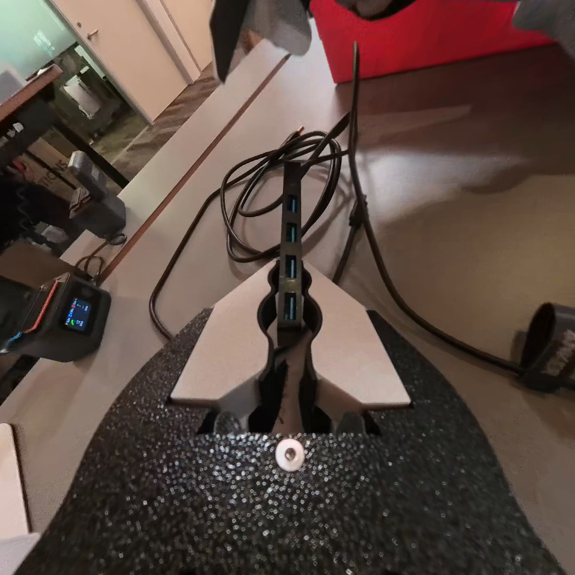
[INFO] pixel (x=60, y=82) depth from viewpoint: 273.4 cm
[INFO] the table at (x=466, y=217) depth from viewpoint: 16.6 cm
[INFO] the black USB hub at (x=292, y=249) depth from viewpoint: 11.7 cm
